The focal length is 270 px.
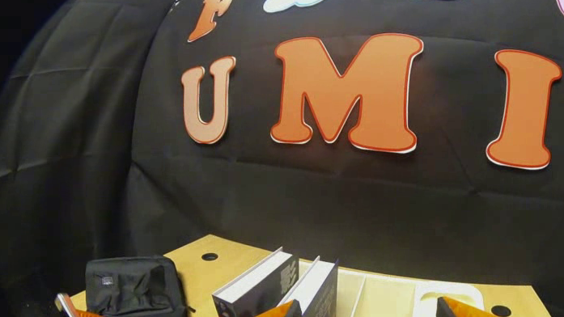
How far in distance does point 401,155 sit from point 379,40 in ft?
0.956

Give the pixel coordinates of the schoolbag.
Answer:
[135,296]

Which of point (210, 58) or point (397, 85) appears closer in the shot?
point (397, 85)

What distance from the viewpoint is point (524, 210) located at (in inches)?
13.89

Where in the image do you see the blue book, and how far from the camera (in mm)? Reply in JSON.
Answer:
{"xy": [317, 313], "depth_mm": 229}

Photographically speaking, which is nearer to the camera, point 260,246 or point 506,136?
point 506,136

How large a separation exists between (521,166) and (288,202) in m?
0.573

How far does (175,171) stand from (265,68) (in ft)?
1.852

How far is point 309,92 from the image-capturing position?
1.949 feet

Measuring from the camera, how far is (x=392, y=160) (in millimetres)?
511

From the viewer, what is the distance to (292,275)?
12.48 inches

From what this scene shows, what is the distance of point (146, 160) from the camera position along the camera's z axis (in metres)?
1.091

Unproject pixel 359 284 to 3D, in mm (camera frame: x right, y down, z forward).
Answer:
(107, 212, 335)

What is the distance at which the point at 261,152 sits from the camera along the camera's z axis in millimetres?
709

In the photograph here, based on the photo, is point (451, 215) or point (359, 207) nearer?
point (451, 215)

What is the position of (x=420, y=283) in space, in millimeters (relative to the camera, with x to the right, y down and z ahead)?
(185, 198, 287)

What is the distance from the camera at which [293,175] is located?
0.665m

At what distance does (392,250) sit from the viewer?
555mm

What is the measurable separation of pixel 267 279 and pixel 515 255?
553mm
